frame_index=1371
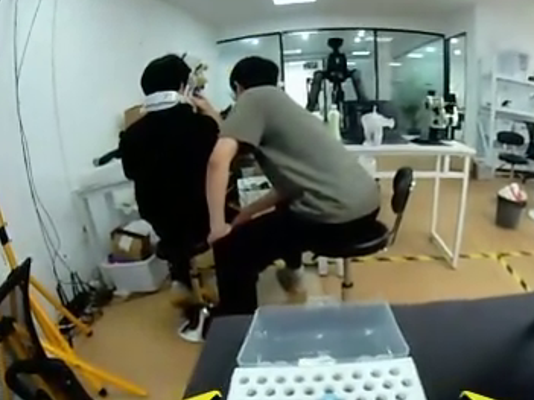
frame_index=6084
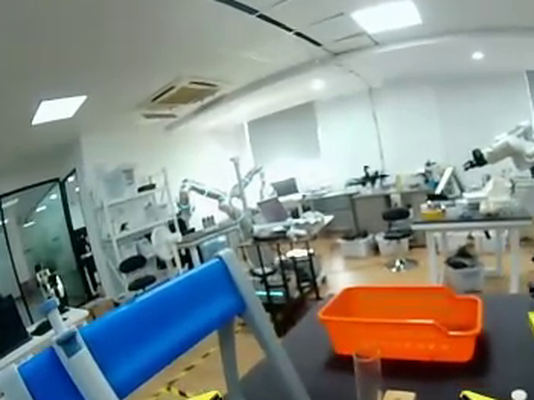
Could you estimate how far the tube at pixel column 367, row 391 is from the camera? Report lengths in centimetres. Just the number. 20
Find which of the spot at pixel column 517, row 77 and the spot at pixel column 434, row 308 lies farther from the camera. spot at pixel column 517, row 77
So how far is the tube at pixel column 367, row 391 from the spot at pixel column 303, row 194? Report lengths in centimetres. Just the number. 585
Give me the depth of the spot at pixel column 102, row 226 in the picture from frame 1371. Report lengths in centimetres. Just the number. 221
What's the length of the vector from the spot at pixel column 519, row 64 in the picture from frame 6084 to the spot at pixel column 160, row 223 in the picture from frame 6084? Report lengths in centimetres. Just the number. 594
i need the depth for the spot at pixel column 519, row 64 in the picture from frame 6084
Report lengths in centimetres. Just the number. 347
